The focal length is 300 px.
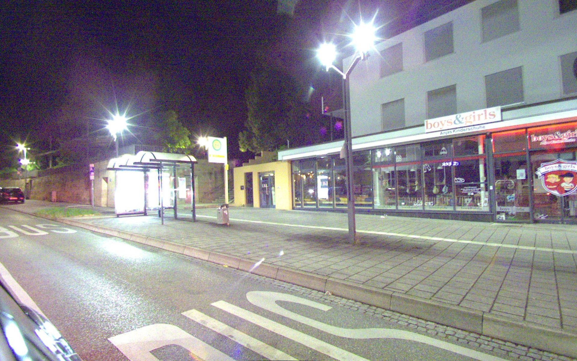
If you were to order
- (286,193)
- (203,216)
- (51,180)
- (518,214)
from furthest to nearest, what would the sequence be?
(51,180)
(286,193)
(203,216)
(518,214)

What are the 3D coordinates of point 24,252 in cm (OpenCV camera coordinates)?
(-597, 164, 689)

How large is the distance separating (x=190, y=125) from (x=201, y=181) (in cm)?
4362

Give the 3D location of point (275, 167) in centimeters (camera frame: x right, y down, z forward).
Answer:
(-53, -69, 1770)

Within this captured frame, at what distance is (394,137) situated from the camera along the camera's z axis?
39.0ft

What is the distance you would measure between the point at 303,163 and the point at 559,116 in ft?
34.9

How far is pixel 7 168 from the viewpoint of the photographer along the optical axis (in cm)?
5351

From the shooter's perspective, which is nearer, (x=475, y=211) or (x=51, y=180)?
(x=475, y=211)

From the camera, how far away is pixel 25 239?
876 centimetres

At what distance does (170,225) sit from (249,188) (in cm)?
1008

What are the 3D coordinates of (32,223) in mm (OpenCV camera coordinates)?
(-11103, 1881, 13237)

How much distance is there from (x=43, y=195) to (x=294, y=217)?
32307 mm

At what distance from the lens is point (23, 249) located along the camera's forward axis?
23.4 feet

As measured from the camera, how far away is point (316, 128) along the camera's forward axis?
25.6 meters

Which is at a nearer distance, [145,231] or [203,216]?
[145,231]

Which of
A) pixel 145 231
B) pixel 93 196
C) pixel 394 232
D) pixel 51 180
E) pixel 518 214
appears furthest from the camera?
pixel 51 180

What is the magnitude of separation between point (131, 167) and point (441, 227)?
1259 centimetres

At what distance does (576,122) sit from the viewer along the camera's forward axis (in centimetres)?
890

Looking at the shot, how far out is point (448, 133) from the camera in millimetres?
10466

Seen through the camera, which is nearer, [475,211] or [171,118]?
[475,211]

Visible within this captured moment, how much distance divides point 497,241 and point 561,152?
14.3ft

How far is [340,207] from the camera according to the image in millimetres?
14646

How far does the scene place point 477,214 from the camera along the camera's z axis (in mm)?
10335
